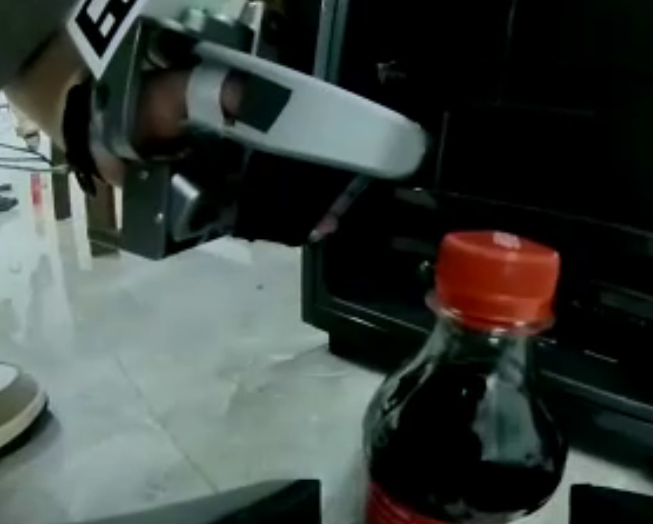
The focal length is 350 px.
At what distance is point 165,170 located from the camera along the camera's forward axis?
163mm

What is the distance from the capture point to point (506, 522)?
0.254 feet

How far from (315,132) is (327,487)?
0.181m

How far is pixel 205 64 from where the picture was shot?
0.450ft

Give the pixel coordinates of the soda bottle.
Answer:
[456, 457]

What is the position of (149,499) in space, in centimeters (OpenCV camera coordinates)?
(-11.0, 12.8, 18.0)

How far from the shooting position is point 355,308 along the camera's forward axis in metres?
0.299

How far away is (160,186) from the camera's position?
16.6cm

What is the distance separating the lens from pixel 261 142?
13.3cm

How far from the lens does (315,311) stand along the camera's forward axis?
12.84 inches

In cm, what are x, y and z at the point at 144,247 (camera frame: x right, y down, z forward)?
(-8.9, -0.8, 17.8)

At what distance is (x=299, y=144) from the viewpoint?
129 mm
